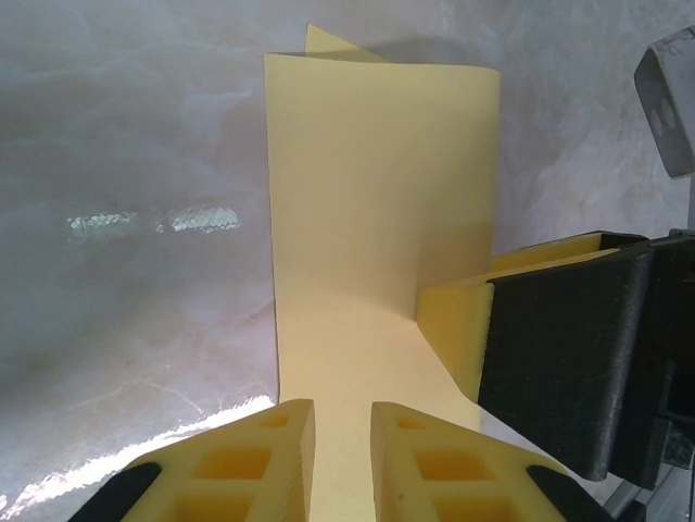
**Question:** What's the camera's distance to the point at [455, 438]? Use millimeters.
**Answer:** The distance between the lens and the point at [455, 438] is 71 mm.

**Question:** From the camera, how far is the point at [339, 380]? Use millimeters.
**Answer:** The distance between the lens and the point at [339, 380] is 161 mm.

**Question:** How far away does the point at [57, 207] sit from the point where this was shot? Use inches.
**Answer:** The point at [57, 207] has a depth from the camera of 4.0 in.

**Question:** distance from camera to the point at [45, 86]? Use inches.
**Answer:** Seen from the camera, the point at [45, 86] lies at a depth of 3.8 in.

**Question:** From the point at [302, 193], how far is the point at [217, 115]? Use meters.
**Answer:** The distance from the point at [302, 193] to the point at [217, 115] is 0.036 m.

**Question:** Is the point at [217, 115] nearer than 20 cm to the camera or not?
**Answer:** Yes

